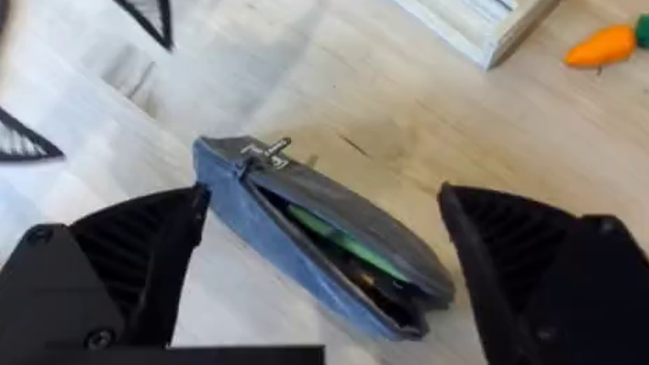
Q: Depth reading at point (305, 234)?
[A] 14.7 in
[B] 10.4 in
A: [A]
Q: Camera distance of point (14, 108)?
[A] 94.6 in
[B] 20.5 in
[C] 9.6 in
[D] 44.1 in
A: [B]
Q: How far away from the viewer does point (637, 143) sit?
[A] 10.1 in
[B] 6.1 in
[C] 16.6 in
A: [C]
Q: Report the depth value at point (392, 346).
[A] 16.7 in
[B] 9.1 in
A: [A]
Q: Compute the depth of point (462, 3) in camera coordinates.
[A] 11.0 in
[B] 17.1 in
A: [B]
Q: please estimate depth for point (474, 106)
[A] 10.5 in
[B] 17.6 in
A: [B]
